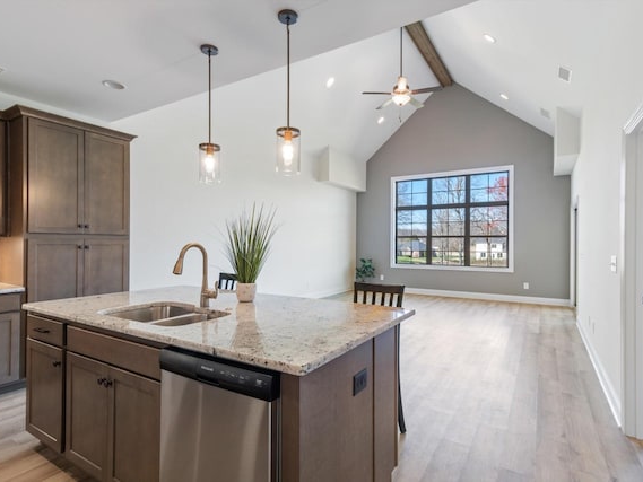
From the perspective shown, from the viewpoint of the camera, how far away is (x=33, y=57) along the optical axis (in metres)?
2.47

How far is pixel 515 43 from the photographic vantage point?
4109mm

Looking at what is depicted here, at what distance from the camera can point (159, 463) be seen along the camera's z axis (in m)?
1.46

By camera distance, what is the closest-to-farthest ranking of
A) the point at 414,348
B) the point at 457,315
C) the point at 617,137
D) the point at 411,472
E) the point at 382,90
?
the point at 411,472 < the point at 617,137 < the point at 414,348 < the point at 457,315 < the point at 382,90

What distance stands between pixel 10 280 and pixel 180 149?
2.31 metres

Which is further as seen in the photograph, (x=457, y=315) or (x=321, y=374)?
(x=457, y=315)

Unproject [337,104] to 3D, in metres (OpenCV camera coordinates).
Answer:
(0.29, -2.48, 6.52)

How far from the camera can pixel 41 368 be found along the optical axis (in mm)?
2042

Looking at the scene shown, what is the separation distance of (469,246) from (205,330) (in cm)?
727

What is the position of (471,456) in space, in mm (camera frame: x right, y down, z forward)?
(885, 1270, 2102)

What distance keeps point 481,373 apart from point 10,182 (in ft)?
14.6

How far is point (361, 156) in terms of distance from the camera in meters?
8.45

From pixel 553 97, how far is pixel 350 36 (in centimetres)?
384

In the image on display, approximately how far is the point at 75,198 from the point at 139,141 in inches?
48.3

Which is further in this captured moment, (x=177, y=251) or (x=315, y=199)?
(x=315, y=199)

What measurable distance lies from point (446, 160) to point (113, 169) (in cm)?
655

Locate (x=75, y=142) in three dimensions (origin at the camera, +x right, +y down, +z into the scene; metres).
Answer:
(-2.16, -0.86, 3.19)

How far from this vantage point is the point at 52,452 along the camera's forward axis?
7.04 ft

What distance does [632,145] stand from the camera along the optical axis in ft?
7.50

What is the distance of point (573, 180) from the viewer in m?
5.89

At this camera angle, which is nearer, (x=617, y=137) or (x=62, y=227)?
(x=617, y=137)

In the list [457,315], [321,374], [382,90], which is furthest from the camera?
[382,90]

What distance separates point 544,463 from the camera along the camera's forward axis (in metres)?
2.02
